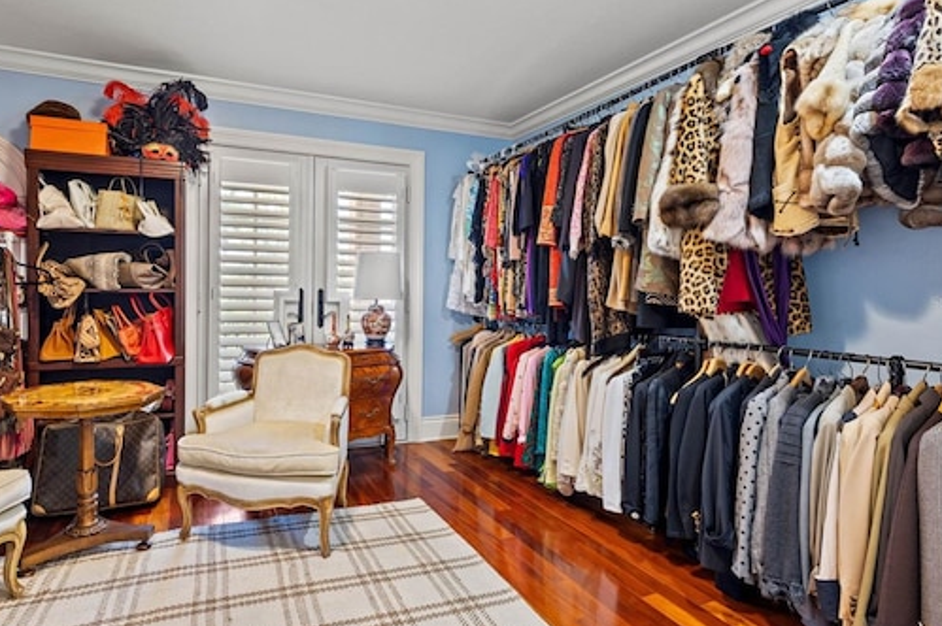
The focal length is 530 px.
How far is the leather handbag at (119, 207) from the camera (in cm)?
306.4
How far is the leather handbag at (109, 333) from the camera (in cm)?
310.4
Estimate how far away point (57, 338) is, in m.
2.992
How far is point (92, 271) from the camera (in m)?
3.021
